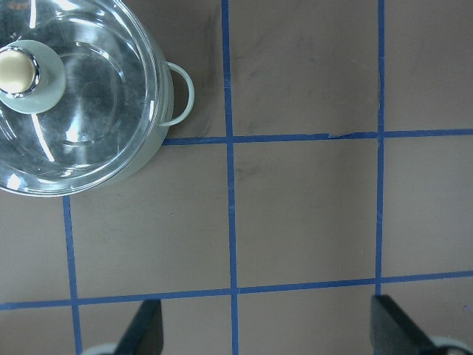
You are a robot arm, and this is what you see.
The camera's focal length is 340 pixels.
Operator: Along the gripper's pointing direction, would the lid near (81, 85) lie beyond a 49 centimeters advance?
Robot: No
Operator: Figure out whether the lid near (81, 85) lies left or right of the hand.
Robot: Left
Operator: Teleop check: in the wrist view, should I jog up or down to line up with the lid near (81, 85), and how far? (Unit: cm)
Robot: 14.6 centimeters up
